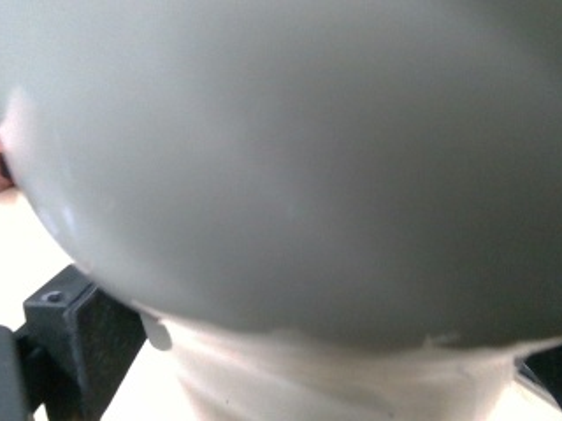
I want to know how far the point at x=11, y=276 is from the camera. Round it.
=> 27 cm
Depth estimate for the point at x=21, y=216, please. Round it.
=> 34 cm
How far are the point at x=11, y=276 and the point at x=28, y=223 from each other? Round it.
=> 7 cm
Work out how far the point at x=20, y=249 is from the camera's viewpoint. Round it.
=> 30 cm
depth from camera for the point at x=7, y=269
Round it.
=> 28 cm
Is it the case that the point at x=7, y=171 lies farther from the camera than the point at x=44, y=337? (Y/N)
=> Y
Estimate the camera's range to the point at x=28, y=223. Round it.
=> 33 cm
